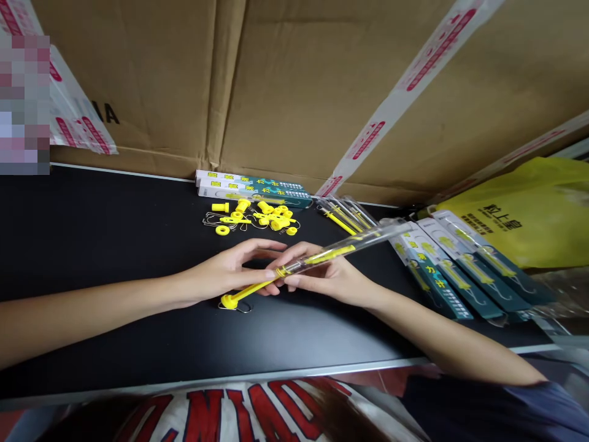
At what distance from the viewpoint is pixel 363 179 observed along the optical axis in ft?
1.565

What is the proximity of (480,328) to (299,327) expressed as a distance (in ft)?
1.004

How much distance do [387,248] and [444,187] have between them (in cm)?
26.4

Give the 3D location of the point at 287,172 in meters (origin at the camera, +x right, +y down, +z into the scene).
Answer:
(-0.019, -0.130, 0.419)

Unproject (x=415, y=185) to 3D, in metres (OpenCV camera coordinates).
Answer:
(0.262, -0.104, 0.534)

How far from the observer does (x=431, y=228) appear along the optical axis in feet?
1.595

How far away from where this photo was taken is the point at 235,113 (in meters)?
0.287

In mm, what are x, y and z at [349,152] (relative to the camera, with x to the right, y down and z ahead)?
(93, -162, 401)

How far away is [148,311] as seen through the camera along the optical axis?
6.17 inches

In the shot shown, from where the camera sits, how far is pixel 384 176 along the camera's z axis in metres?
0.482

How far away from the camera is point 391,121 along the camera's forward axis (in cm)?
36.1

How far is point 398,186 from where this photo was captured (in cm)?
52.6

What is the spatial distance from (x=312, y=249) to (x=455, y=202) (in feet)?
1.399

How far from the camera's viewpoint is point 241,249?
22.8 centimetres

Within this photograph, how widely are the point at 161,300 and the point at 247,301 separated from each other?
0.124 metres

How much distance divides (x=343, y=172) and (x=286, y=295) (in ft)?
1.080

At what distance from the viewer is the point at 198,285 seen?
0.570 ft
